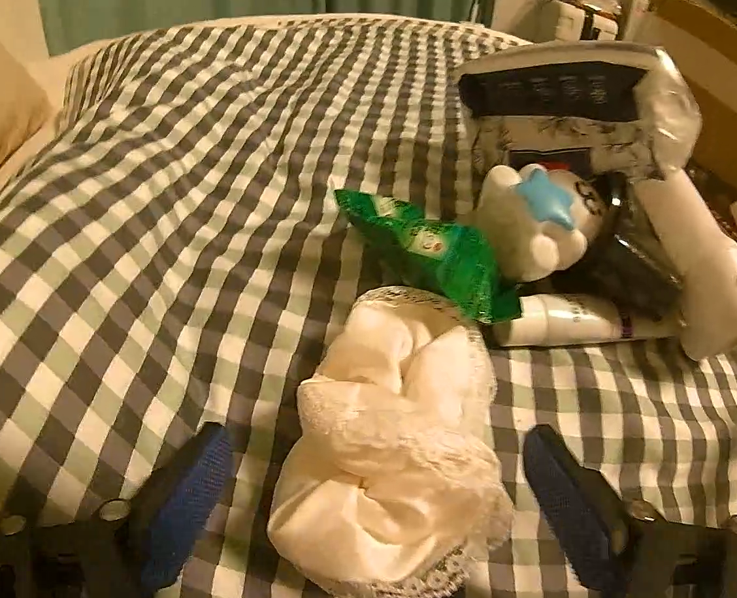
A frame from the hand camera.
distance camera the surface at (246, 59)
31.9cm.

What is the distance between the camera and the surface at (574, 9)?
113.6cm.

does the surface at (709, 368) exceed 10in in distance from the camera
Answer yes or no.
No.

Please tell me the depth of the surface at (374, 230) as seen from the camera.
14.7cm.

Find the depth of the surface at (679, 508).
10.7cm.

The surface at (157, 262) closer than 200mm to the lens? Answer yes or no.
Yes.

